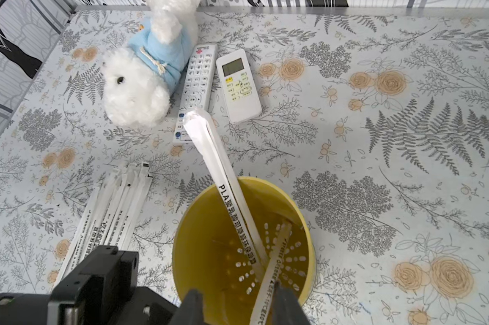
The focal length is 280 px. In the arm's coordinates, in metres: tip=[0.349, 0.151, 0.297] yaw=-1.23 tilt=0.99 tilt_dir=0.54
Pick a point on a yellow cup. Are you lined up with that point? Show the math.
Yellow cup: at (198, 259)
Going straight down, the gripper lands at: (307, 307)
Offset right in the picture ≈ -0.087 m
Offset up in the picture ≈ 0.036 m
Picture right, in the arm's axes = (cos(yaw), sin(yaw)) = (cos(-1.23), sin(-1.23)) = (0.334, -0.942)
Picture up, in the arm's axes = (-sin(yaw), cos(yaw)) = (0.942, 0.334)
Move = offset right × picture right + offset up × picture up = -0.087 × (0.334, -0.942) + 0.036 × (0.942, 0.334) = (0.005, 0.094) m
Goal = tip + move = (0.349, 0.151) + (0.005, 0.094) = (0.354, 0.245) m
Length of the move = √(0.005² + 0.094²) = 0.094 m
Lined up (within 0.02 m)? 0.094 ≥ 0.02, so no
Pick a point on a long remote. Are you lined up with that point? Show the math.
Long remote: at (198, 79)
Going straight down, the gripper lands at: (307, 307)
Offset right in the picture ≈ -0.146 m
Offset up in the picture ≈ 0.317 m
Picture right, in the arm's axes = (cos(yaw), sin(yaw)) = (cos(-1.23), sin(-1.23)) = (0.334, -0.942)
Picture up, in the arm's axes = (-sin(yaw), cos(yaw)) = (0.942, 0.334)
Move = offset right × picture right + offset up × picture up = -0.146 × (0.334, -0.942) + 0.317 × (0.942, 0.334) = (0.250, 0.243) m
Goal = tip + move = (0.349, 0.151) + (0.250, 0.243) = (0.599, 0.394) m
Length of the move = √(0.250² + 0.243²) = 0.349 m
Lined up (within 0.02 m)? 0.349 ≥ 0.02, so no
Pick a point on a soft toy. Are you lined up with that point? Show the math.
Soft toy: at (141, 69)
Going straight down, the gripper lands at: (307, 307)
Offset right in the picture ≈ -0.209 m
Offset up in the picture ≈ 0.298 m
Picture right, in the arm's axes = (cos(yaw), sin(yaw)) = (cos(-1.23), sin(-1.23)) = (0.334, -0.942)
Picture up, in the arm's axes = (-sin(yaw), cos(yaw)) = (0.942, 0.334)
Move = offset right × picture right + offset up × picture up = -0.209 × (0.334, -0.942) + 0.298 × (0.942, 0.334) = (0.211, 0.296) m
Goal = tip + move = (0.349, 0.151) + (0.211, 0.296) = (0.560, 0.447) m
Length of the move = √(0.211² + 0.296²) = 0.364 m
Lined up (within 0.02 m)? 0.364 ≥ 0.02, so no
